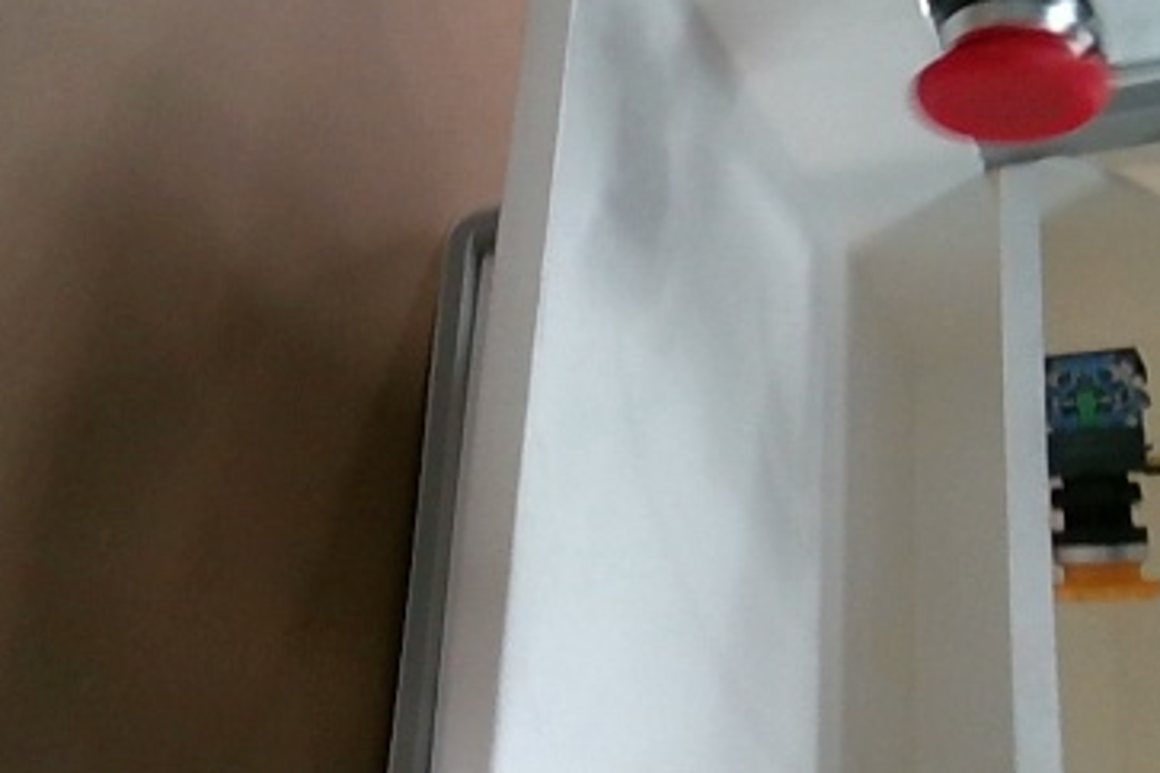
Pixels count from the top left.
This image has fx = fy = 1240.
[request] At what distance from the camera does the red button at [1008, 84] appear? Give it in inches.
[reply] 11.1
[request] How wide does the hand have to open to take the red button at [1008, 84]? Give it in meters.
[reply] 0.043
